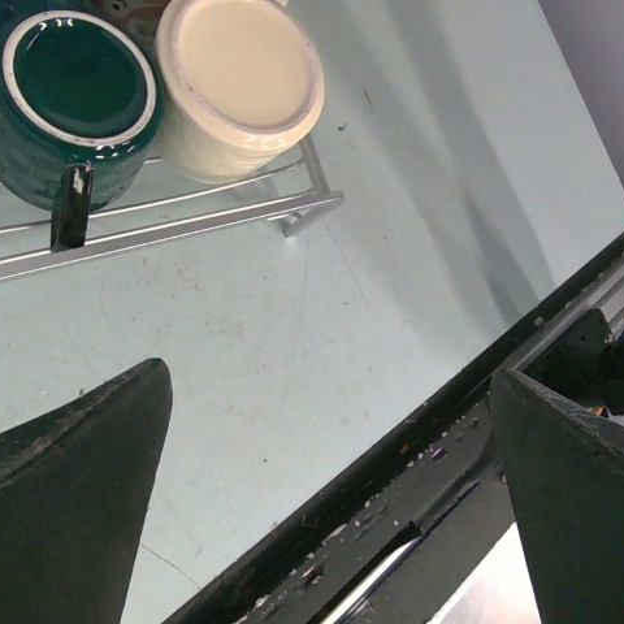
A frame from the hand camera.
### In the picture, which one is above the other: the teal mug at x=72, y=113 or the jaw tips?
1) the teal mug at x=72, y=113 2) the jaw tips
1) the teal mug at x=72, y=113

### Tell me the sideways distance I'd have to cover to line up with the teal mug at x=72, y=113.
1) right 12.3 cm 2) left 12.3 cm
2) left 12.3 cm

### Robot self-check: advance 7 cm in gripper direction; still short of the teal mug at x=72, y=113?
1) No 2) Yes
2) Yes

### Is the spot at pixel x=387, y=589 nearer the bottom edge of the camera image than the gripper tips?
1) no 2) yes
2) yes

